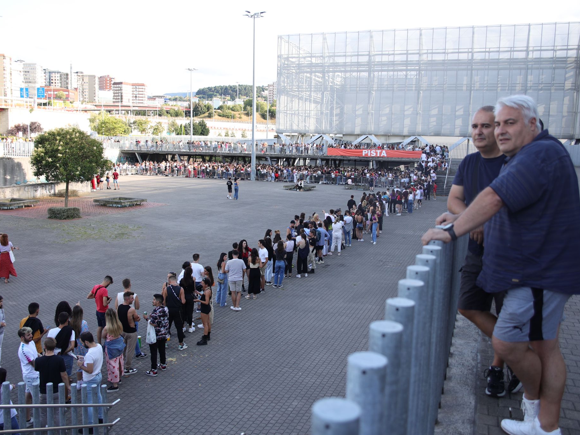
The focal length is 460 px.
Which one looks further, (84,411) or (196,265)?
(196,265)

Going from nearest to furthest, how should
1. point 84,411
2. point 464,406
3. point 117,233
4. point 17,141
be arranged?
point 464,406
point 84,411
point 117,233
point 17,141

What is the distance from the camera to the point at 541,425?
8.97 feet

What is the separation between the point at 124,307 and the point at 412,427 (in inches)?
268

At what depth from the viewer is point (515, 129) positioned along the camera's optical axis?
8.54ft

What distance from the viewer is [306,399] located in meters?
7.04

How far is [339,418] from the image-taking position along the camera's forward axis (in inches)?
49.6

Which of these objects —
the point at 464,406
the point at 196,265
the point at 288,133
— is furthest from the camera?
the point at 288,133

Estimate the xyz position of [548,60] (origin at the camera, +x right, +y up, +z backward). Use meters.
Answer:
(28.01, 17.00, -50.62)

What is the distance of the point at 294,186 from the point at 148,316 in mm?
29533

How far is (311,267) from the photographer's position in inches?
574

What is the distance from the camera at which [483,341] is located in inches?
179

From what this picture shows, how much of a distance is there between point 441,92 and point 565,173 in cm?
5495

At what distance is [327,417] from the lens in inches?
49.8

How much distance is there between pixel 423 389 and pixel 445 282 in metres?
0.86

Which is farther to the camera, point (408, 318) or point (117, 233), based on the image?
point (117, 233)

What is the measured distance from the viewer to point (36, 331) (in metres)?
7.58

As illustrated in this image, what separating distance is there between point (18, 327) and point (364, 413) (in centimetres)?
1023

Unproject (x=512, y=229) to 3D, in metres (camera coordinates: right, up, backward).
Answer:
(1.16, -0.06, -2.43)

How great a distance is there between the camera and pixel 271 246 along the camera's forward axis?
522 inches

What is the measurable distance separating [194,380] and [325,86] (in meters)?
53.0

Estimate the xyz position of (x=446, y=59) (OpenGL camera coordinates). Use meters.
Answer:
(17.86, 17.96, -52.98)

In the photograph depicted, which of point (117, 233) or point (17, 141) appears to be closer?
point (117, 233)
